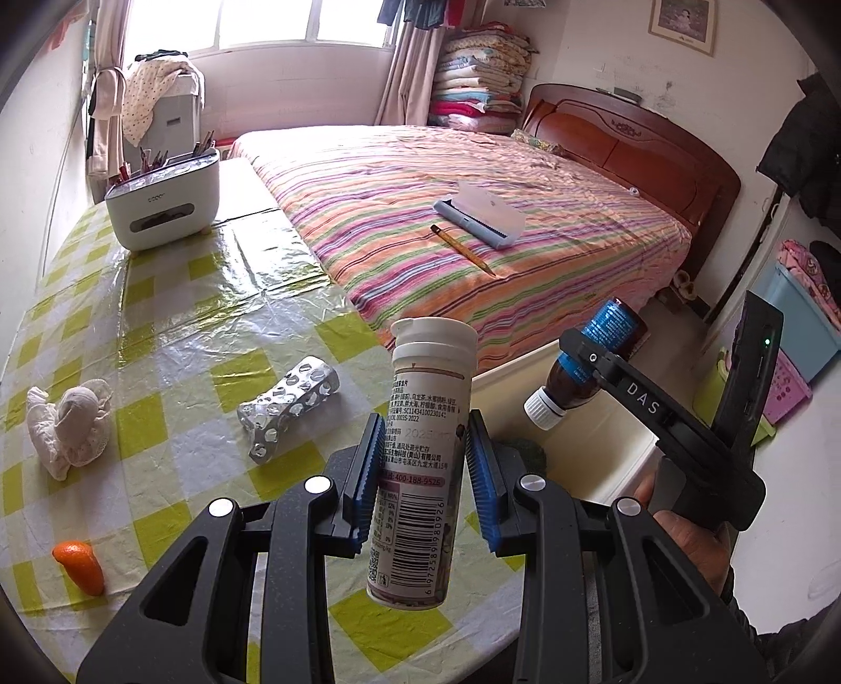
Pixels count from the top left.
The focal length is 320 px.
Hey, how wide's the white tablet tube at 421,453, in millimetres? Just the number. 26
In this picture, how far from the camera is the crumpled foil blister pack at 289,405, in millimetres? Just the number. 223
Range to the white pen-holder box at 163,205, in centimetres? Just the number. 32.5
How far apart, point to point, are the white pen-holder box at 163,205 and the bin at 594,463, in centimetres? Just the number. 70.2
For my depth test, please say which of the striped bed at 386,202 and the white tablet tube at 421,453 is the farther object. striped bed
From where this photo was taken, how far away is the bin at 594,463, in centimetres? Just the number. 36.2
